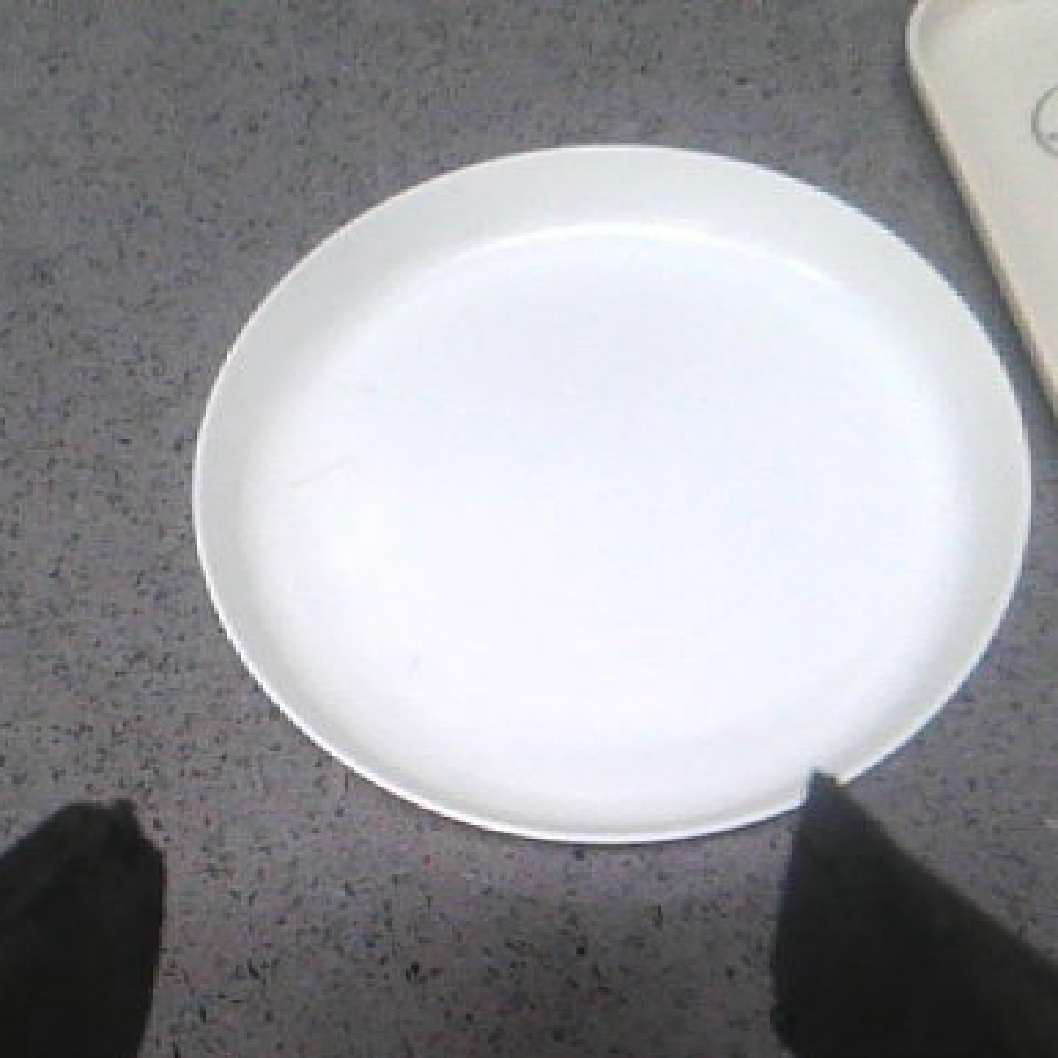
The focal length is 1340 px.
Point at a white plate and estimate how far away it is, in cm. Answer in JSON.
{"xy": [609, 481], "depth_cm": 32.0}
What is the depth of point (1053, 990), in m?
0.085
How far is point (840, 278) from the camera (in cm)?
32.9
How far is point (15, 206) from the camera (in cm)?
38.2
